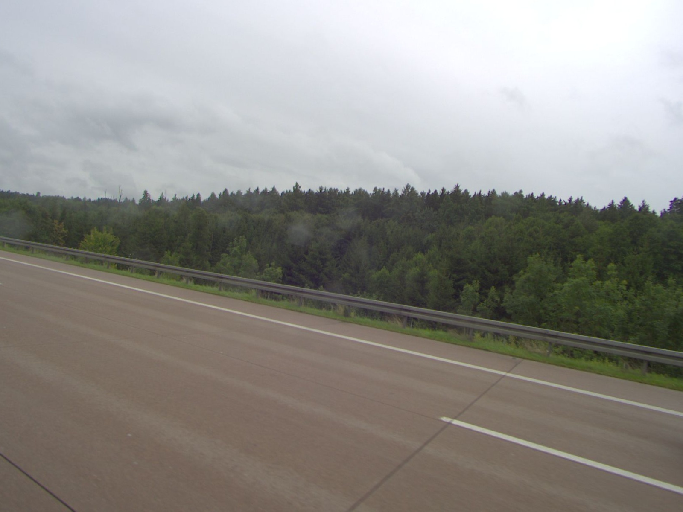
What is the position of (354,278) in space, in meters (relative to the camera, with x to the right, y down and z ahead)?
(1.65, 2.76, 52.52)

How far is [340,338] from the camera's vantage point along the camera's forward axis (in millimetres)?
9703

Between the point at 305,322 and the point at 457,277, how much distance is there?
121ft

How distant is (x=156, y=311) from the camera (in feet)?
32.3

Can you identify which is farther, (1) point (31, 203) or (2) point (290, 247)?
(1) point (31, 203)

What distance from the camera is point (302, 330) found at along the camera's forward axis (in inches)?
400

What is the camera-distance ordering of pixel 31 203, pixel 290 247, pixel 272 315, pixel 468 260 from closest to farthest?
1. pixel 272 315
2. pixel 468 260
3. pixel 290 247
4. pixel 31 203

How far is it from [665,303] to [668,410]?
2867 centimetres

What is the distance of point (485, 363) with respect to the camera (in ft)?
29.5

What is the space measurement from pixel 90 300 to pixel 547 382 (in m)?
10.4

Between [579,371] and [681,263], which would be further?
[681,263]

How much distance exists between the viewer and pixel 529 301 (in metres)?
30.5

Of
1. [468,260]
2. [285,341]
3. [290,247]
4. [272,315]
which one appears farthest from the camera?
[290,247]

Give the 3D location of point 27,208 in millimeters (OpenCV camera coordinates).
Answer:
(-57889, -8531, 76460)

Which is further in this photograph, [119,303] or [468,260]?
[468,260]

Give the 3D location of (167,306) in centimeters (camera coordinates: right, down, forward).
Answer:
(-460, 129, 1100)

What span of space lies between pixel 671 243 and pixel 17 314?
10003 centimetres

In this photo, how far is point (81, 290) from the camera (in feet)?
39.0

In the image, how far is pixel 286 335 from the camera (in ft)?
30.1

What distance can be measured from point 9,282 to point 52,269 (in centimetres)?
644

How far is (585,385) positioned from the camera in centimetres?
792

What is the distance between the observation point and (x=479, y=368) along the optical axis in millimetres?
8299

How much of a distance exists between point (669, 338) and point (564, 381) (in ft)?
91.6
